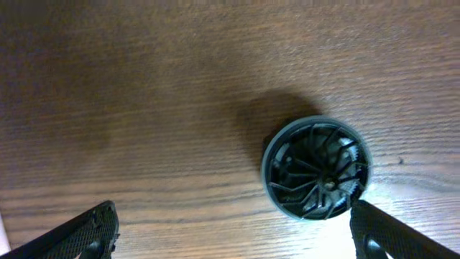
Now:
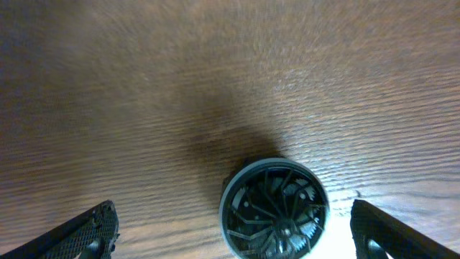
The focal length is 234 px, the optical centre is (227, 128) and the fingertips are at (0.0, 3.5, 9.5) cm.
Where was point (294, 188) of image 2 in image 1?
[338, 146]
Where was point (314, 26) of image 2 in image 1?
out of view
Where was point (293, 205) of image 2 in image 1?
[337, 162]
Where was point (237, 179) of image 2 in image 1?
[283, 133]
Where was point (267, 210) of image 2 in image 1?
[311, 164]
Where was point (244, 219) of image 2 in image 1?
[287, 172]
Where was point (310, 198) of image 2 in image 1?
[353, 158]
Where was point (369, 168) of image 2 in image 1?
[416, 136]
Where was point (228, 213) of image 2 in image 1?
[271, 166]
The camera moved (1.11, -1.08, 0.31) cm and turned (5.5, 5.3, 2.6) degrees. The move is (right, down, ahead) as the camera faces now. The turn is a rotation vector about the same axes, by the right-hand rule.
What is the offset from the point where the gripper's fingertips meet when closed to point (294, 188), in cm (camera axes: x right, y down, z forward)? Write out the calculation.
Same point in image 1: (338, 146)
Lens distortion: small
With the camera's turn undone = (338, 146) rotated by (-5.5, -5.3, -2.6) degrees = (315, 163)
Disparity in y = 163 - 188 = -25 px
Pixels from centre = 163 - 128 = 35 px
Depth = (focal length * move down - pixels from centre * move ahead) / disparity = (234 * (-1.08) - 35 * 0.31) / (-25) = (-252.72 - 10.85) / (-25) = -263.57 / (-25) = 10.5 cm
Right of the camera = (x - centre x) * depth / focal length = (294 - 227) * 10.5 / 234 = 3.0 cm
Down from the camera = (y - centre y) * depth / focal length = (188 - 128) * 10.5 / 234 = 2.7 cm
From the fingertips = (right, down, depth) - fingertips = (3.0, 2.7, 10.5) - (0.0, 3.5, 9.5) = (3.0, -0.8, 1.0) cm
Would the fingertips close on that exact spot? maybe
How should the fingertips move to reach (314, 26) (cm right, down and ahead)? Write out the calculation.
Same point in image 1: out of view, so can't triangulate
Depth ≈ 12.7 cm
Right of the camera = (x - centre x) * depth / focal length = (314 - 227) * 12.7 / 234 = 4.7 cm
Down from the camera = (y - centre y) * depth / focal length = (26 - 128) * 12.7 / 234 = -5.5 cm
From the fingertips = (right, down, depth) - fingertips = (4.7, -5.5, 12.7) - (0.0, 3.5, 9.5) = (4.7, -9.0, 3.2) cm
Would the fingertips close on that exact spot? no
